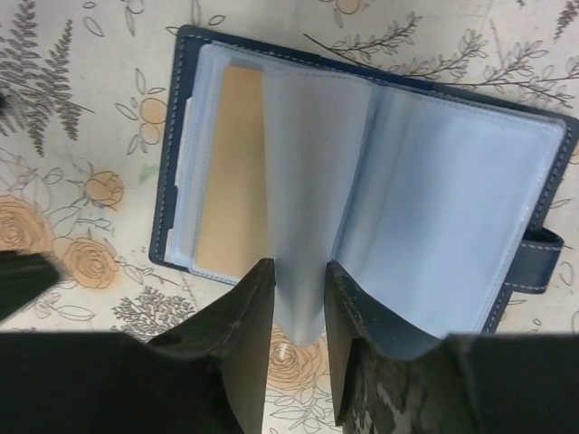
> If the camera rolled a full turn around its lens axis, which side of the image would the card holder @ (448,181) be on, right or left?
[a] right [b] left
[a] right
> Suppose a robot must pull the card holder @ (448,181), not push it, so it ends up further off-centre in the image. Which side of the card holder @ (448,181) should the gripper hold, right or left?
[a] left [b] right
[b] right
